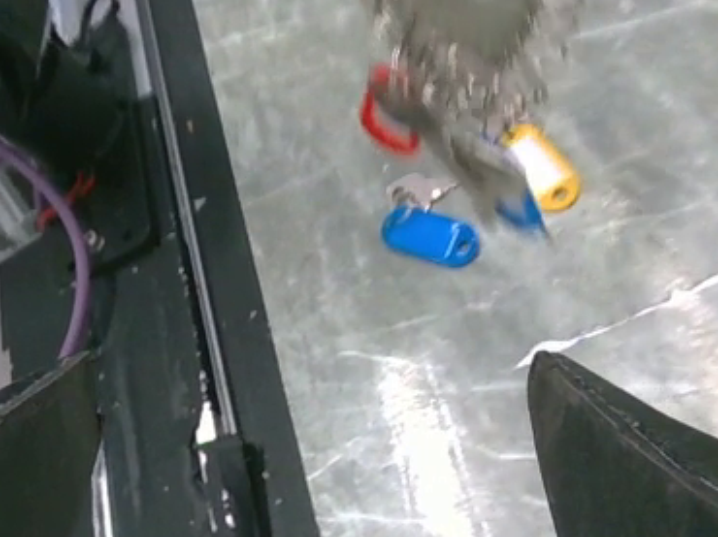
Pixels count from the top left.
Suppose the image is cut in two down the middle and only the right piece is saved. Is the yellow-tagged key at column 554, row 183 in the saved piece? yes
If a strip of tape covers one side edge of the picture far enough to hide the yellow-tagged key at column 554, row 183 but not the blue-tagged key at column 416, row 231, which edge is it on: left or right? right
